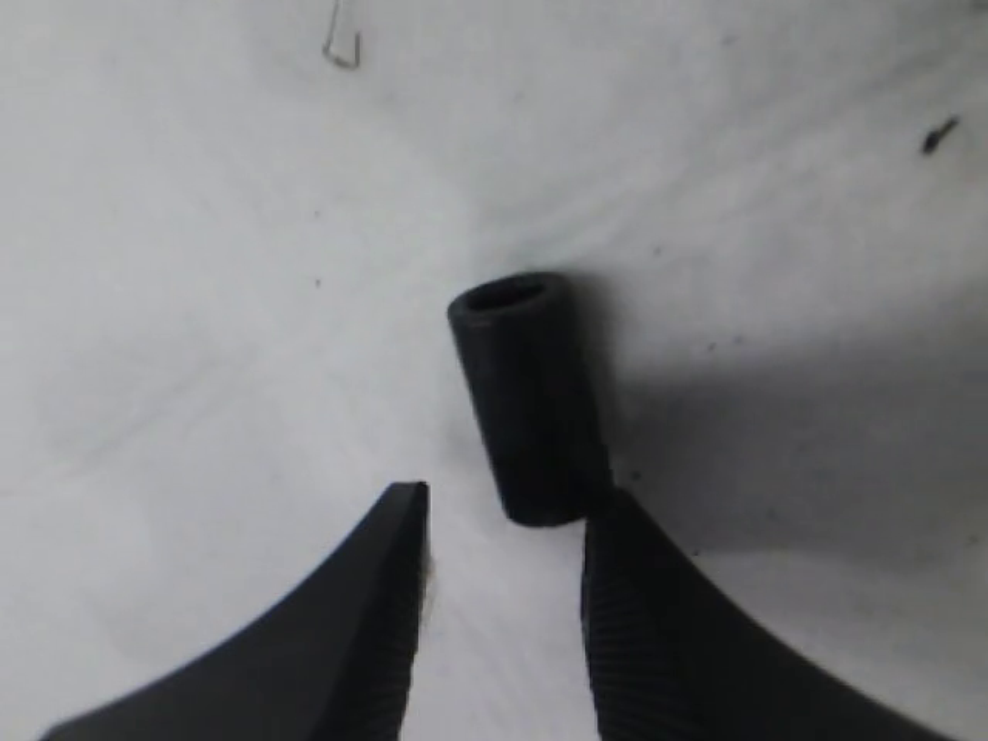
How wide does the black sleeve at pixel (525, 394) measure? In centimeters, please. approx. 1.8 centimeters
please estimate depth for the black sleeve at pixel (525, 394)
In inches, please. approx. 4.2 inches
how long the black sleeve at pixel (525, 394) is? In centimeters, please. approx. 3.7 centimeters
